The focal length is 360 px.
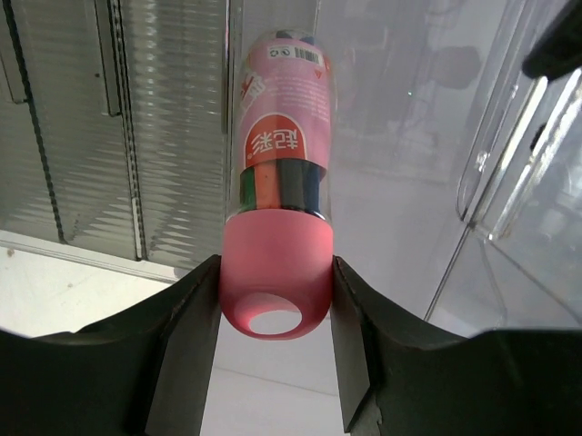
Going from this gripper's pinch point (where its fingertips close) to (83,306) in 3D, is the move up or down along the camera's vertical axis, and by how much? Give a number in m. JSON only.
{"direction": "down", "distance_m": 0.062}

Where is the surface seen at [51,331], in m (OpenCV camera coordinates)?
(-0.202, 0.092, 0.297)

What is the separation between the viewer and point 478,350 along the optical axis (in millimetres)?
38

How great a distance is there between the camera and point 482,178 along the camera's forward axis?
368 mm

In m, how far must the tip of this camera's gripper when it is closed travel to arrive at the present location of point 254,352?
0.530

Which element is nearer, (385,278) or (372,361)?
(372,361)

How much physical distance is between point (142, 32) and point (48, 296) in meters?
0.241

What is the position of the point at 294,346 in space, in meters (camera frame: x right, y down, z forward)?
(0.005, 0.208, 0.599)

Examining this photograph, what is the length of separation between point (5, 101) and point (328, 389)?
621 mm

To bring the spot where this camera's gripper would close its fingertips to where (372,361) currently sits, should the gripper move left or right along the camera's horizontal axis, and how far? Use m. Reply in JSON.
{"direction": "right", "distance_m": 0.023}

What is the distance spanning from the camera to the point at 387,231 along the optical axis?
1.340 ft

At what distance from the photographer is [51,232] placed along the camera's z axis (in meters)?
0.207

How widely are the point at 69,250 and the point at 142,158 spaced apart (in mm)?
85

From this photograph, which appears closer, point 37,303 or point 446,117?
point 37,303

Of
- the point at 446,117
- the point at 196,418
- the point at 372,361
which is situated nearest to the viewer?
the point at 372,361

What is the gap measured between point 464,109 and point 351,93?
10.2 centimetres

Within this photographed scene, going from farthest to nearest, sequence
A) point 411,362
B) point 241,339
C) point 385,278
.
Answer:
point 241,339 > point 385,278 > point 411,362

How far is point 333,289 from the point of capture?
0.424 feet

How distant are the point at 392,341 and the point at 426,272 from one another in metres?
0.404

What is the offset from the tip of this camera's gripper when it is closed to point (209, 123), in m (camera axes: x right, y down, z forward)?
(-0.030, -0.061, 0.009)

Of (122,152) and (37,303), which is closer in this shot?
(122,152)

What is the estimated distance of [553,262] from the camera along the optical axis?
16.10 inches

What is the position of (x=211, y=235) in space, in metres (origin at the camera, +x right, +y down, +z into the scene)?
(-0.042, 0.006, 0.188)

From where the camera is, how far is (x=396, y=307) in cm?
9.0

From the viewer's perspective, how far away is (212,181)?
0.563 feet

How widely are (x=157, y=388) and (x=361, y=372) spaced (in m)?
0.044

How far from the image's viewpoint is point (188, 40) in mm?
142
